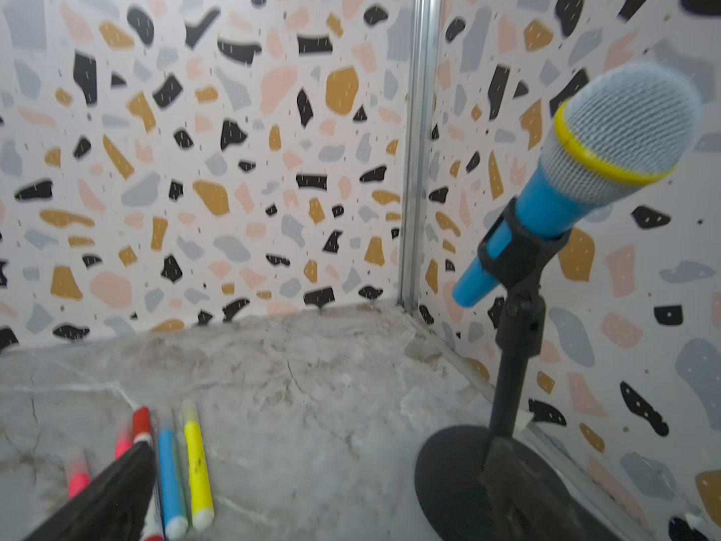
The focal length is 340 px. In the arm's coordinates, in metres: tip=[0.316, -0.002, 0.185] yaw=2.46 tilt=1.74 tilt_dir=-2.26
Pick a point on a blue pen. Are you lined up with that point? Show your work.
Blue pen: at (174, 506)
Where the gripper would land, going straight down: below the image
Error right in the image ≈ -0.114 m
Error up in the image ≈ 0.116 m
Image right, in the arm's axes = (cos(yaw), sin(yaw)) = (cos(2.46), sin(2.46)) = (-0.777, 0.630)
Image up, in the arm's axes = (-sin(yaw), cos(yaw)) = (-0.630, -0.777)
Move = error right × image right + error up × image up = -0.114 × (-0.777, 0.630) + 0.116 × (-0.630, -0.777) = (0.015, -0.162) m
Goal = tip + move = (0.316, -0.002) + (0.015, -0.162) = (0.331, -0.164) m
Length of the move = √(0.015² + (-0.162)²) = 0.163 m
Lined up (within 0.02 m)? 0.163 ≥ 0.02, so no
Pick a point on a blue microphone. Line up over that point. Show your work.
Blue microphone: at (622, 134)
Where the gripper would land, going straight down: below the image
Error right in the image ≈ 0.122 m
Error up in the image ≈ 0.070 m
Image right, in the arm's axes = (cos(yaw), sin(yaw)) = (cos(2.46), sin(2.46)) = (-0.777, 0.630)
Image up, in the arm's axes = (-sin(yaw), cos(yaw)) = (-0.630, -0.777)
Move = error right × image right + error up × image up = 0.122 × (-0.777, 0.630) + 0.070 × (-0.630, -0.777) = (-0.139, 0.022) m
Goal = tip + move = (0.316, -0.002) + (-0.139, 0.022) = (0.177, 0.020) m
Length of the move = √((-0.139)² + 0.022²) = 0.141 m
Lined up to begin with (within 0.02 m)? 0.141 ≥ 0.02, so no
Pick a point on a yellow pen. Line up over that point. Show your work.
Yellow pen: at (200, 493)
Where the gripper would land, going straight down: below the image
Error right in the image ≈ -0.098 m
Error up in the image ≈ 0.124 m
Image right, in the arm's axes = (cos(yaw), sin(yaw)) = (cos(2.46), sin(2.46)) = (-0.777, 0.630)
Image up, in the arm's axes = (-sin(yaw), cos(yaw)) = (-0.630, -0.777)
Move = error right × image right + error up × image up = -0.098 × (-0.777, 0.630) + 0.124 × (-0.630, -0.777) = (-0.002, -0.158) m
Goal = tip + move = (0.316, -0.002) + (-0.002, -0.158) = (0.314, -0.160) m
Length of the move = √((-0.002)² + (-0.158)²) = 0.158 m
Lined up to begin with (within 0.02 m)? 0.158 ≥ 0.02, so no
